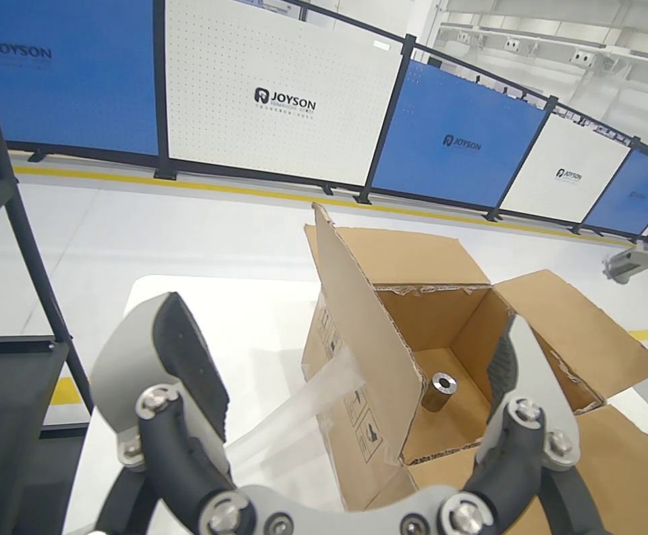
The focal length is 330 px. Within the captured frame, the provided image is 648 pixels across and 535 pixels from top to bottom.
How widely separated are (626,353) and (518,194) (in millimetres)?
3177

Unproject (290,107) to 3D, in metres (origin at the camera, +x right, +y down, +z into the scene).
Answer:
(-0.218, -1.053, 2.243)

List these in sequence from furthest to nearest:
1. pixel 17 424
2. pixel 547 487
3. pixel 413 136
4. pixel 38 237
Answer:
pixel 413 136 → pixel 38 237 → pixel 17 424 → pixel 547 487

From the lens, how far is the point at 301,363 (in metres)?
0.489

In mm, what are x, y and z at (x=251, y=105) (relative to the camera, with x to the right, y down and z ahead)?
(-461, -1032, 2182)

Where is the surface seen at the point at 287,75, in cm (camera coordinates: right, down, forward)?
(-22.9, -119.7, 213.7)

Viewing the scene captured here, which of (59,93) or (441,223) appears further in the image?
(441,223)

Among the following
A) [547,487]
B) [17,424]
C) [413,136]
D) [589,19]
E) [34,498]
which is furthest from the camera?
[589,19]

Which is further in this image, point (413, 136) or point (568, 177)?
point (568, 177)

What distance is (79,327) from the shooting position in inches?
46.64

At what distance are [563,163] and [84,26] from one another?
373.4 centimetres

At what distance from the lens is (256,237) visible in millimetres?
1940

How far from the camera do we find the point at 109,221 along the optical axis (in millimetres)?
1754

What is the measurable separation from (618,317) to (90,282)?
323.8cm

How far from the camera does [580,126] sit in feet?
9.103

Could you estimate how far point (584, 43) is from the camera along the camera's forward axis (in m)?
4.050

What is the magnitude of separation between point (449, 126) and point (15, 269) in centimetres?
279.3

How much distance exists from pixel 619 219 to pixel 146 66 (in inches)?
188.78

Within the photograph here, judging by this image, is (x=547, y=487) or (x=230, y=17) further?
(x=230, y=17)

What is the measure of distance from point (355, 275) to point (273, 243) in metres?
1.700

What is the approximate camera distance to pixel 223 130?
2.226 meters

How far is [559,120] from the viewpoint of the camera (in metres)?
2.708

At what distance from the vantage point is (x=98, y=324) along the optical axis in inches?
47.67
